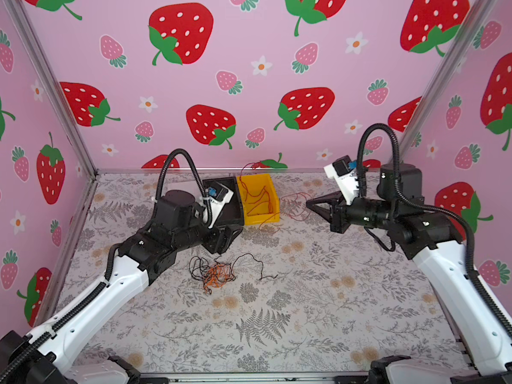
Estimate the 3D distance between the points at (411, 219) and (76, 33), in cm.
93.4
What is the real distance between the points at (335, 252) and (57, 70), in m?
1.040
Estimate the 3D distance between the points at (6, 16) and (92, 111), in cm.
33.2
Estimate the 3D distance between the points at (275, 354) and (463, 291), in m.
0.505
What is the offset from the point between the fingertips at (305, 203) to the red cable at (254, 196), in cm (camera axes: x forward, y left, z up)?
43.0, 7.9, 2.2
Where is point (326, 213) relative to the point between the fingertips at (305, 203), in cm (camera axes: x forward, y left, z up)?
-2.8, -3.8, -2.3
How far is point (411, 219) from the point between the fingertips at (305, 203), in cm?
23.2
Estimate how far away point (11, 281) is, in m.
0.805
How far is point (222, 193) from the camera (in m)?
0.639
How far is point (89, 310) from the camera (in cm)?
45.5
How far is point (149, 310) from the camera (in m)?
0.890
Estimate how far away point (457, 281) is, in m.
0.454
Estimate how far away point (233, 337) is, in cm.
84.2
